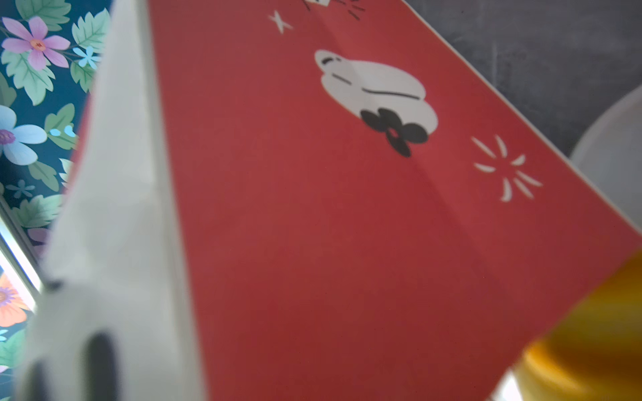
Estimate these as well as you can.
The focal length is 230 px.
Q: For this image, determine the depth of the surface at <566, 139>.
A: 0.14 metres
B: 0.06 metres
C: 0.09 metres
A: C
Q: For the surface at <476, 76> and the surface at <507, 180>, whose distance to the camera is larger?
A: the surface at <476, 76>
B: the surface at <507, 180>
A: A
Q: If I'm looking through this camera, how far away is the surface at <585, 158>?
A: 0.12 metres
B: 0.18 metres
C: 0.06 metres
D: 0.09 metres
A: D
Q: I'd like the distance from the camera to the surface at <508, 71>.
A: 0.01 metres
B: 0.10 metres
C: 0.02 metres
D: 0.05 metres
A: B
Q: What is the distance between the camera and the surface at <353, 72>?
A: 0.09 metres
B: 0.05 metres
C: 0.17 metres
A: A
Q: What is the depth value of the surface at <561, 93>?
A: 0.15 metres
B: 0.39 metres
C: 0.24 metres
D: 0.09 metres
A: D
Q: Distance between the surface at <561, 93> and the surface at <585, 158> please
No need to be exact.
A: 0.03 metres
